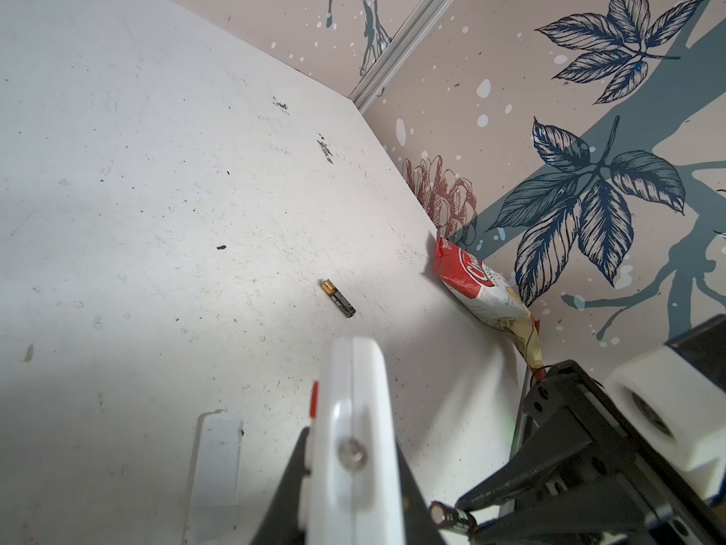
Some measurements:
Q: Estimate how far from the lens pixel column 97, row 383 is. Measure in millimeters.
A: approx. 148 mm
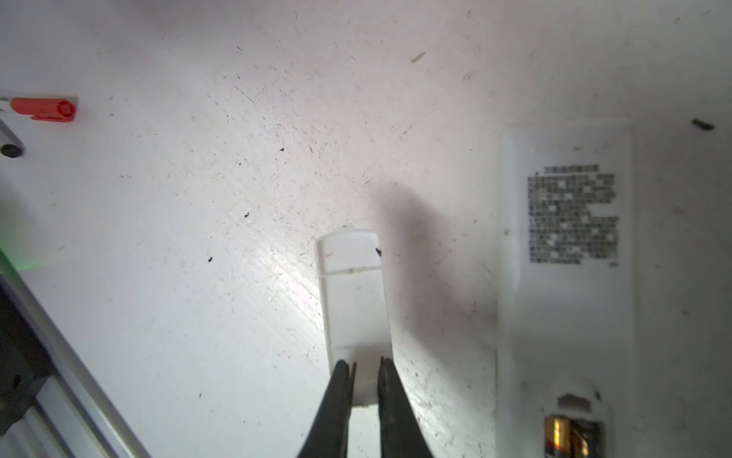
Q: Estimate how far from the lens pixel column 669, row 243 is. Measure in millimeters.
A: approx. 113 mm
